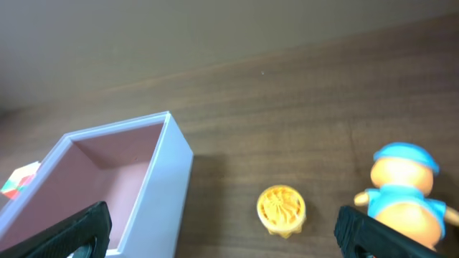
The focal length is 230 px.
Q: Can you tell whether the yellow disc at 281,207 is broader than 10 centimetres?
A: no
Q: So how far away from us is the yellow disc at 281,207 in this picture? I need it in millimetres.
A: Depth: 250 millimetres.
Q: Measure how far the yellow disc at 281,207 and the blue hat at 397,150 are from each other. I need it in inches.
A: roughly 5.2 inches
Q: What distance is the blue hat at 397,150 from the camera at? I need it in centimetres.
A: Looks like 23.4 centimetres.
